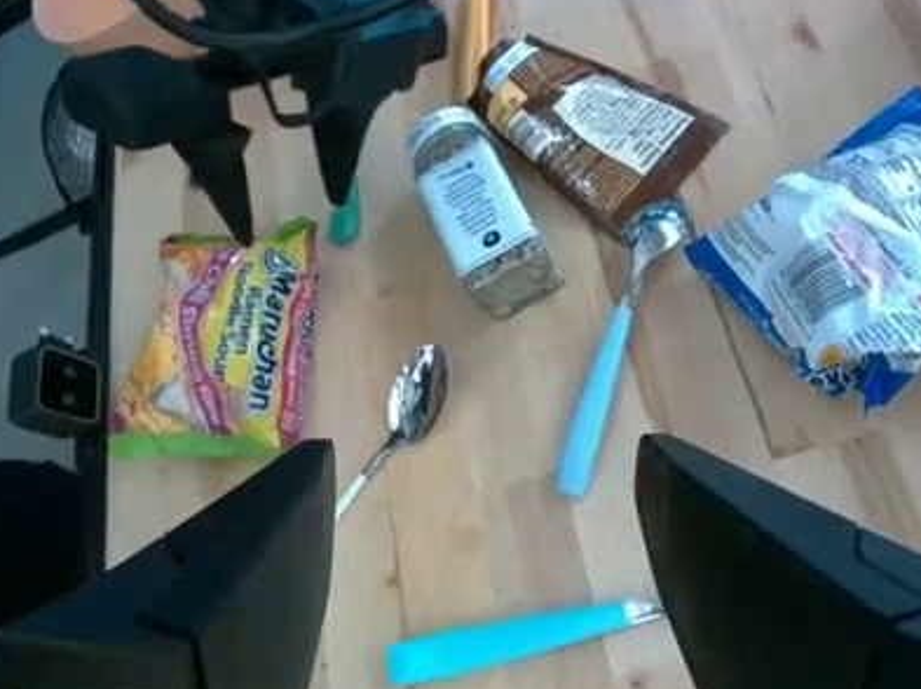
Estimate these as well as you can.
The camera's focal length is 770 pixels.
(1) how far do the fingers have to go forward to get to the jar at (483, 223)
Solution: 26.7 centimeters
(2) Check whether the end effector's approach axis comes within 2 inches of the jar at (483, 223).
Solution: Yes
